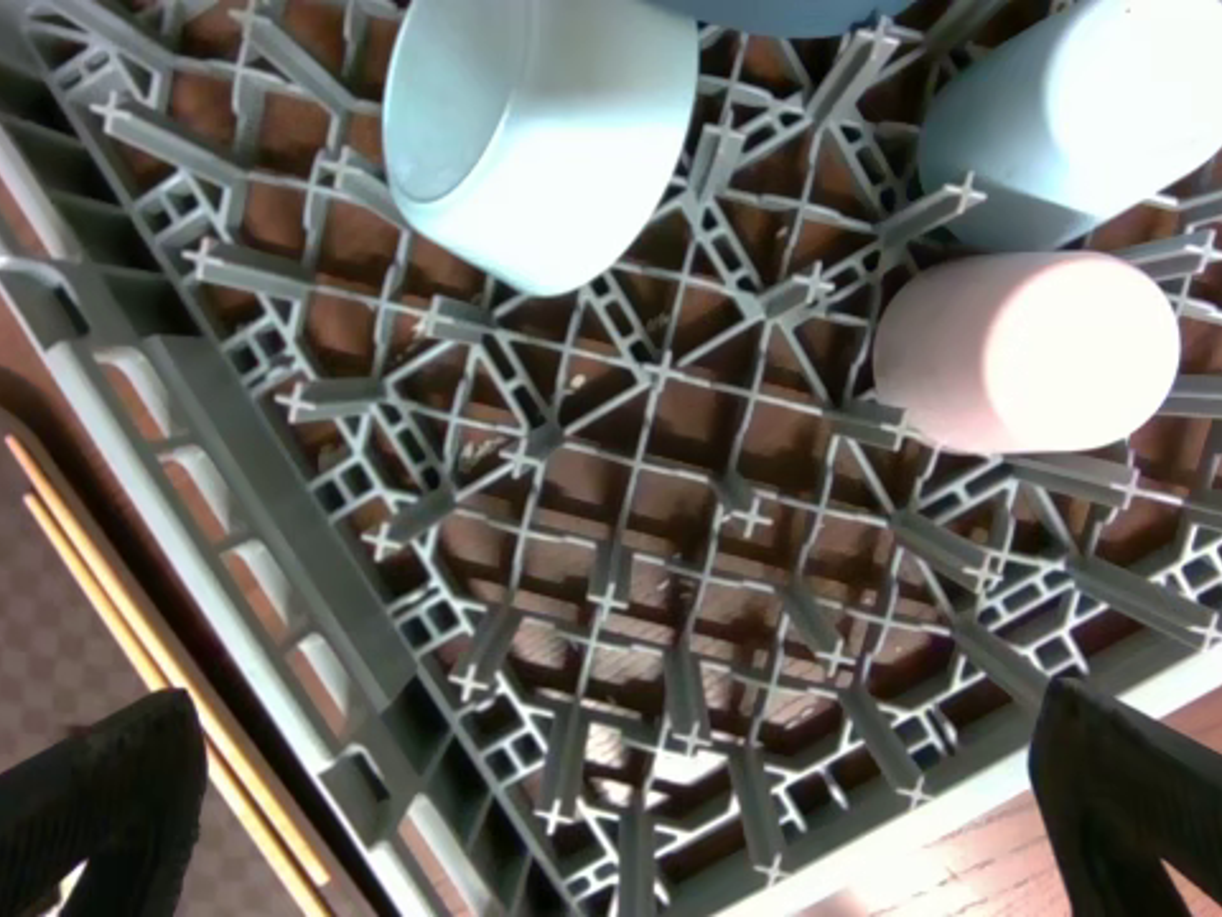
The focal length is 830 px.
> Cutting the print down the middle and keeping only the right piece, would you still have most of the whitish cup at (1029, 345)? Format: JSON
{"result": "yes"}
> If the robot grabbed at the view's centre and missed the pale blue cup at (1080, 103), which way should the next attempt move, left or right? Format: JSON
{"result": "right"}
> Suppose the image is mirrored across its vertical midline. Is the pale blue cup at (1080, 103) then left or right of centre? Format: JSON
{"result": "left"}
